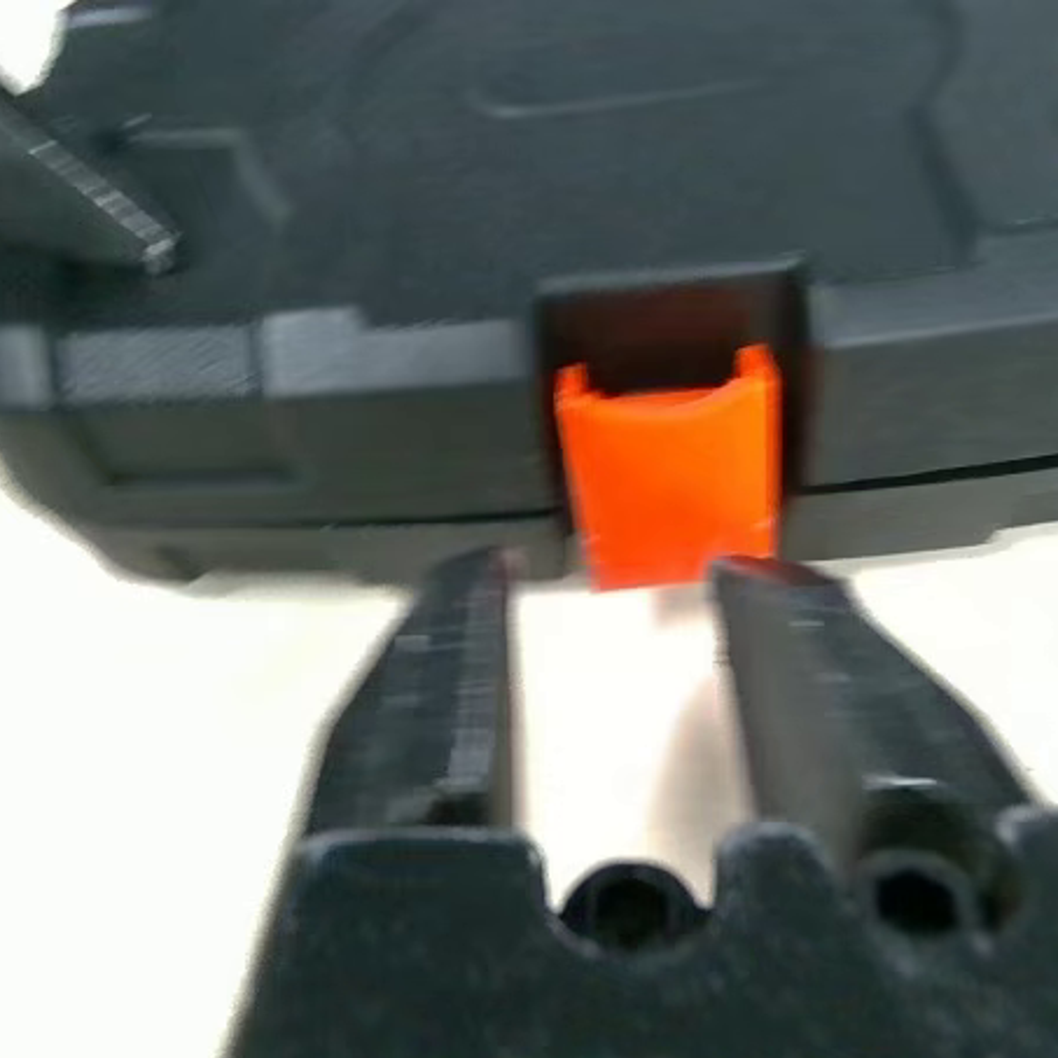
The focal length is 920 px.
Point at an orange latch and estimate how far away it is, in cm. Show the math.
Position in the image: (673, 472)
Opposite edges: (570, 481), (779, 457)
Size in pixels = √((779 − 570)² + (481 − 457)²) = 210 px
Actual size ≈ 3.0 cm
Distance from the camera = focal length × actual size / size in pixels = 920 × 3.0 / 210 = 13.1 cm
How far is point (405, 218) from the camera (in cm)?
13.4
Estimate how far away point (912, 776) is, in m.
0.069
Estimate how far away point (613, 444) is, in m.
0.125
